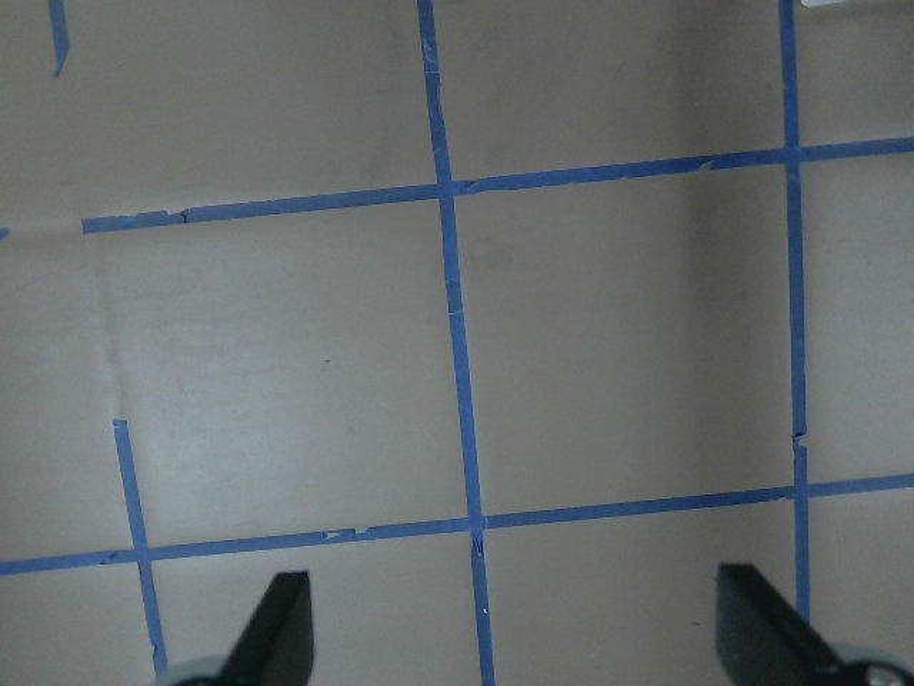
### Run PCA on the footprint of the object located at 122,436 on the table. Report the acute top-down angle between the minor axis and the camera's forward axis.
85 deg.

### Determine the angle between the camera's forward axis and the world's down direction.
9 deg.

